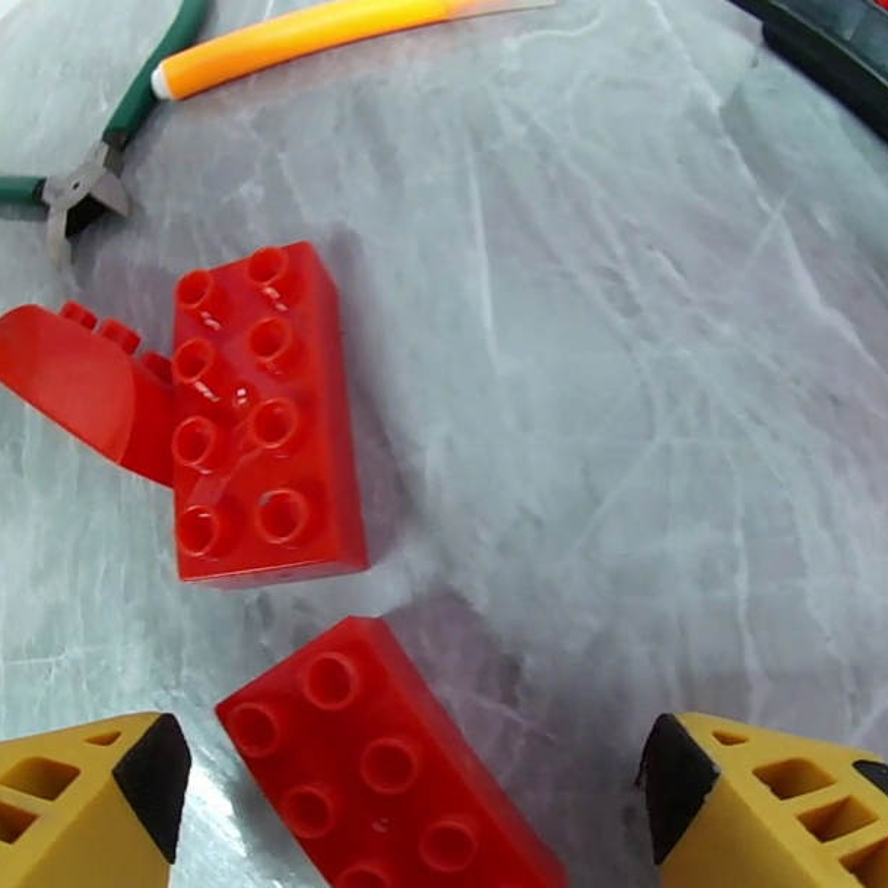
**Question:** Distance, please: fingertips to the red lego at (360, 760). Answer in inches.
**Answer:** 0.5

